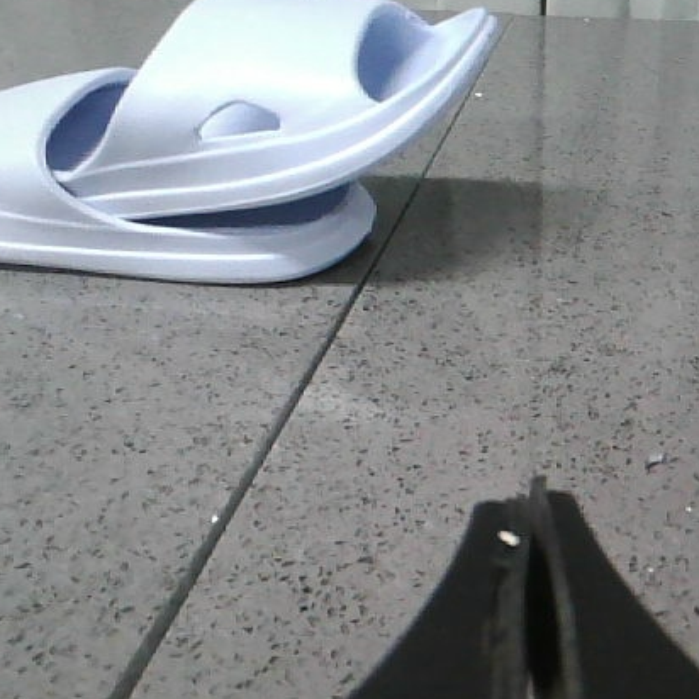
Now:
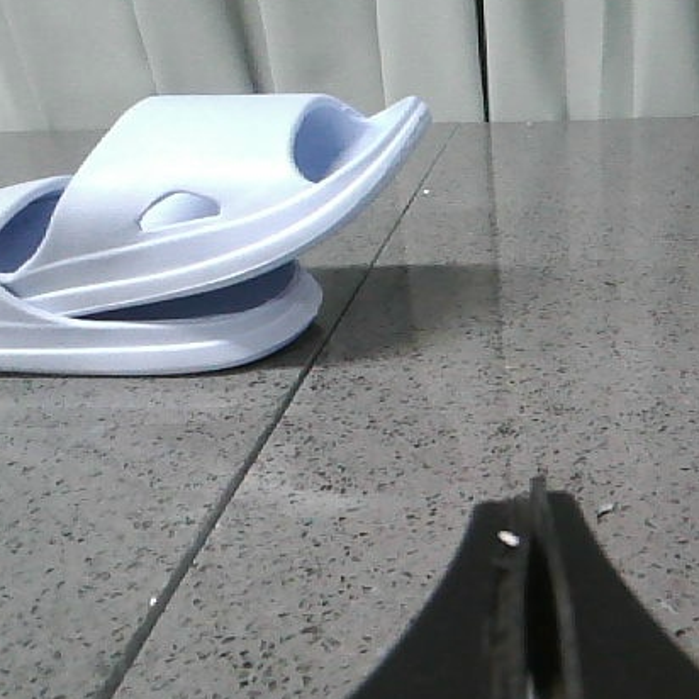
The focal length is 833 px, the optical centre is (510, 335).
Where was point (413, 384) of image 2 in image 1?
[465, 312]
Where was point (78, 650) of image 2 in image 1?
[145, 563]
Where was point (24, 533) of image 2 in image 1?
[87, 440]
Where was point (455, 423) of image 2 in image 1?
[507, 357]
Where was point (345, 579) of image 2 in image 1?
[399, 511]
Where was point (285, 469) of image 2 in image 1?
[340, 392]
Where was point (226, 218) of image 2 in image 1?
[286, 133]
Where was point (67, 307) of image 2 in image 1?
[123, 211]
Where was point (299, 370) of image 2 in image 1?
[351, 288]
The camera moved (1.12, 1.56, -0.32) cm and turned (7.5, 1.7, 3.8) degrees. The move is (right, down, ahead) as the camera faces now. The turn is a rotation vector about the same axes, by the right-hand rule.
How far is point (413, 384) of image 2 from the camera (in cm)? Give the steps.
Same point in image 1: (465, 312)
Lens distortion: small
Corrected for the turn = (465, 312) rotated by (-7.5, -1.7, -3.8) degrees = (442, 425)
Shift in y = 425 − 384 = 41 px
Pixels from centre = 425 − 335 = 90 px
Depth = (focal length × move down − pixels from centre × move ahead) ÷ shift = (833 × 1.56 − 90 × (-0.32)) ÷ 41 = (1299.48 − (-28.8)) ÷ 41 = 1328.28 ÷ 41 = 32.4 cm
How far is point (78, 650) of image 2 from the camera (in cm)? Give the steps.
Same point in image 1: (145, 563)
Lens distortion: small
Corrected for the turn = (145, 563) rotated by (-7.5, -1.7, -3.8) degrees = (117, 716)
Shift in y = 716 − 650 = 66 px
Pixels from centre = 716 − 335 = 381 px
Depth = (focal length × move down − pixels from centre × move ahead) ÷ shift = (833 × 1.56 − 381 × (-0.32)) ÷ 66 = (1299.48 − (-121.92)) ÷ 66 = 1421.4 ÷ 66 = 21.5 cm
